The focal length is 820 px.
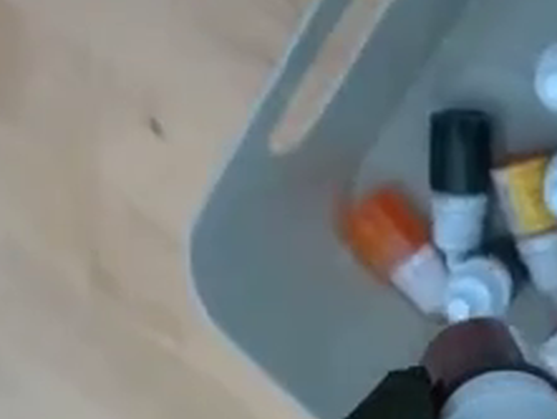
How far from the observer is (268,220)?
0.748 ft

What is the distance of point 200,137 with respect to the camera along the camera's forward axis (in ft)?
1.000

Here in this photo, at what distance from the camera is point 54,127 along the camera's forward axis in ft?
1.122

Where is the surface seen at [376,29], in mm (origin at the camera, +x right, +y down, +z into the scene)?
(25, -45, 203)

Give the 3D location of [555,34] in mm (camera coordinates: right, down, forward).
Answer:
(79, -50, 226)

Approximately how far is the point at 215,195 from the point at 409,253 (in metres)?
0.070

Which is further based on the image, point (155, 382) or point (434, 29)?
point (155, 382)

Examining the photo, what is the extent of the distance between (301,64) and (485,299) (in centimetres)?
9.1

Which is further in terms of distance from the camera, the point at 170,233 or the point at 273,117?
the point at 170,233

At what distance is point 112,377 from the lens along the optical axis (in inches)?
14.11

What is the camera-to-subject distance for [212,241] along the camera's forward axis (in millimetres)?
215

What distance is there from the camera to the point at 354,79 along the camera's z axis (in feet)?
0.707

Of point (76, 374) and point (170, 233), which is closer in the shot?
point (170, 233)

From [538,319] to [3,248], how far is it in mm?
237

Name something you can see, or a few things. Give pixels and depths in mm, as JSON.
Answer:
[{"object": "grey tray", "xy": [308, 160], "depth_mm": 229}]

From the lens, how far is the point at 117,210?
1.097 ft

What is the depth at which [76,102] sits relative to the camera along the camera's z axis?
1.090 ft

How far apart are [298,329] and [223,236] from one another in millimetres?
34
